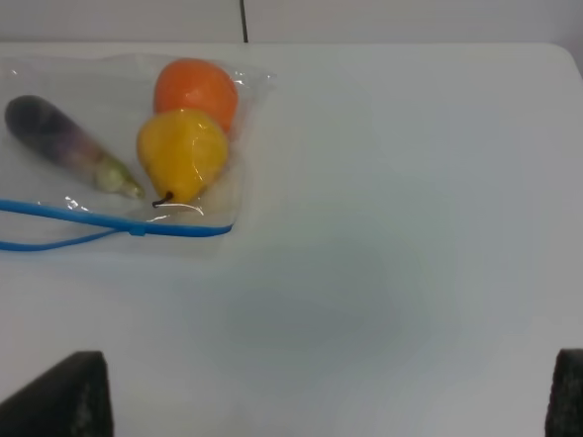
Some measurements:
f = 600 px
### How far in front of the tool tip does the orange fruit located at [191, 83] sit along the gripper's axis, ignoring sideways offset?
~430 mm.

### Along the approach axis only, how far from the fingertips to the yellow fruit located at [182, 143]?
~371 mm.

### Check whether the yellow fruit located at [182, 143] lies right of the TCP.
No.

### hmm, the orange fruit located at [191, 83]... left of my hand or right?
Left.

